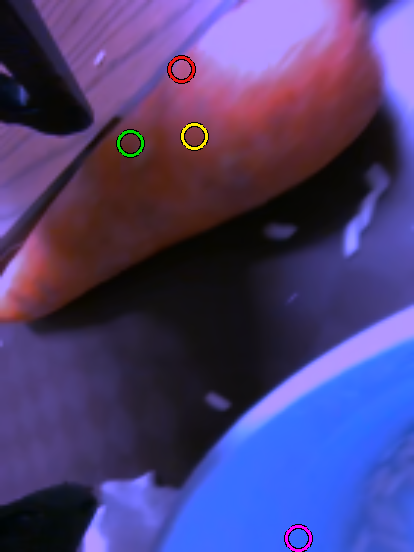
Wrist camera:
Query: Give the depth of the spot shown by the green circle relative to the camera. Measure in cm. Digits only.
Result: 7.1
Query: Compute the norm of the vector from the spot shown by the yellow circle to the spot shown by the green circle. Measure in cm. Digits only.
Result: 1.4
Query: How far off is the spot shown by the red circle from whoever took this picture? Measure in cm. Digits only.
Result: 6.4
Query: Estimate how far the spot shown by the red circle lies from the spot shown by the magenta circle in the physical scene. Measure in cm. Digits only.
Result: 8.1
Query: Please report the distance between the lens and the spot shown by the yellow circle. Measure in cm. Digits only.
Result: 6.4
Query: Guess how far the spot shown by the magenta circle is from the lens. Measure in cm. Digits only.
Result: 6.0
